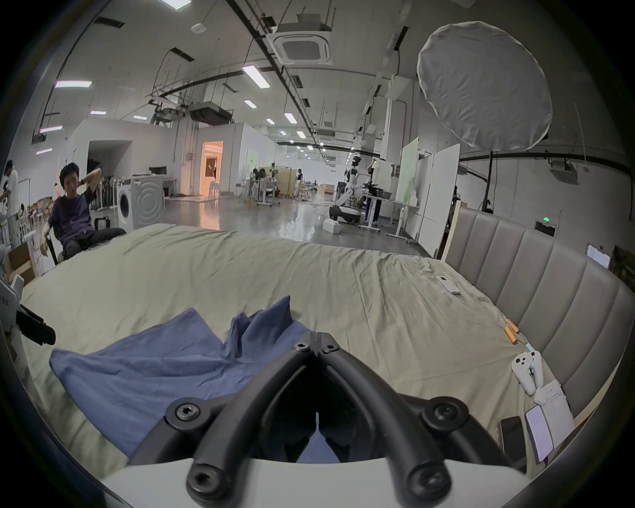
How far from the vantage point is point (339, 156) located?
6487 millimetres

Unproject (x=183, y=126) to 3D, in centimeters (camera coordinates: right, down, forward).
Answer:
(-516.9, -488.9, 484.2)

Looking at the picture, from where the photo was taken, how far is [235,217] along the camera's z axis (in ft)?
12.086

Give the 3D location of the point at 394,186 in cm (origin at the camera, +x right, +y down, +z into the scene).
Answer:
(225.8, -201.6, 504.9)

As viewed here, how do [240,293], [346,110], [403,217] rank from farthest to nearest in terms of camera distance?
[346,110] → [403,217] → [240,293]

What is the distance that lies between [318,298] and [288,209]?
4.932 m

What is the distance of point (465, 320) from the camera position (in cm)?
45.1

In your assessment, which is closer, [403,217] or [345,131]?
[403,217]

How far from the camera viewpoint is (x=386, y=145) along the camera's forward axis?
4.957 metres

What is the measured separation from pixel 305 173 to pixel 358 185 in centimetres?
332.3

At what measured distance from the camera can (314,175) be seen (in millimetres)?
6768

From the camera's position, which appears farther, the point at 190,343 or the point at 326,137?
the point at 326,137

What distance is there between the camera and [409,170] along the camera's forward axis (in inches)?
133.90

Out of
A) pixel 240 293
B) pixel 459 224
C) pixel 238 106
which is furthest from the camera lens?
pixel 238 106

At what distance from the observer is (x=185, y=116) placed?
15.397 feet

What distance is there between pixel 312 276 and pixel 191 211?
4621 millimetres

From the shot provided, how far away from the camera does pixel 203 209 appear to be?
415.5 centimetres

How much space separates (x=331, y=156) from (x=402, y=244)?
497.4 cm

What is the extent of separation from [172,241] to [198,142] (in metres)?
7.777

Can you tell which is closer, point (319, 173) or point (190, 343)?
point (190, 343)

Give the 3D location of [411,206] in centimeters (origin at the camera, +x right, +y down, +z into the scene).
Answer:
(200.0, -101.4, 361.3)

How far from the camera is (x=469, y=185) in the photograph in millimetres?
6254

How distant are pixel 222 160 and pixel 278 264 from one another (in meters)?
7.331
